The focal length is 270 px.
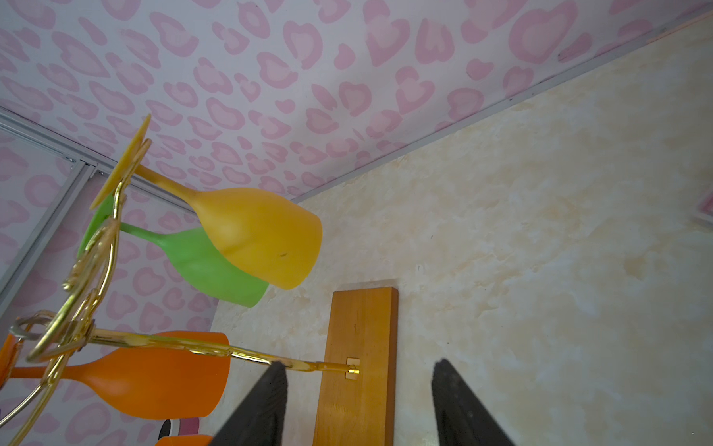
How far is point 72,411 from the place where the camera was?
1.901 ft

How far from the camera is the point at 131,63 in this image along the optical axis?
17.98 inches

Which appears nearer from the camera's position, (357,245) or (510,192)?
(510,192)

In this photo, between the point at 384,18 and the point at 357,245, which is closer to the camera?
the point at 384,18

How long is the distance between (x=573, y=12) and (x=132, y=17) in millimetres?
600

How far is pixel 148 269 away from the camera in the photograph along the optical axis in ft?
2.400

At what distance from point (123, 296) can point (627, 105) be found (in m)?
1.025

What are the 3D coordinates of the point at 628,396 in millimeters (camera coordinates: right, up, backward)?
(227, -135, -221)

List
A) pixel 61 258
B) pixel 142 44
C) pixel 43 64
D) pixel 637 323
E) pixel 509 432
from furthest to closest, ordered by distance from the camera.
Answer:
pixel 61 258 → pixel 43 64 → pixel 142 44 → pixel 509 432 → pixel 637 323

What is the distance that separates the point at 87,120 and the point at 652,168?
0.951m

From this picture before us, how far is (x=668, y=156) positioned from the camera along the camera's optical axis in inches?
10.34

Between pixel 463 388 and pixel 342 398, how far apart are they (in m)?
0.346

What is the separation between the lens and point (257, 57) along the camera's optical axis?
42.2cm

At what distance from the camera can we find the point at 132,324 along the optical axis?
0.684 m

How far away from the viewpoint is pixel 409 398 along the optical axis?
33.1 cm

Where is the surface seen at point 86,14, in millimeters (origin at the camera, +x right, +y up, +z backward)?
(-403, 290, -398)

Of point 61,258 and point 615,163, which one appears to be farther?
point 61,258

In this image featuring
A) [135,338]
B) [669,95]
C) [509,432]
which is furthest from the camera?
[669,95]

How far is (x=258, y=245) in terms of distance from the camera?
0.239m

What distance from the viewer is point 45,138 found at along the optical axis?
2.000ft

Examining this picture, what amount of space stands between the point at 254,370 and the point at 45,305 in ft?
1.595

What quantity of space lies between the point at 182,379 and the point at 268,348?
297 millimetres

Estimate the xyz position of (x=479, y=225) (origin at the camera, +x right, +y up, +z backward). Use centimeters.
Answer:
(16.6, -0.4, -35.9)
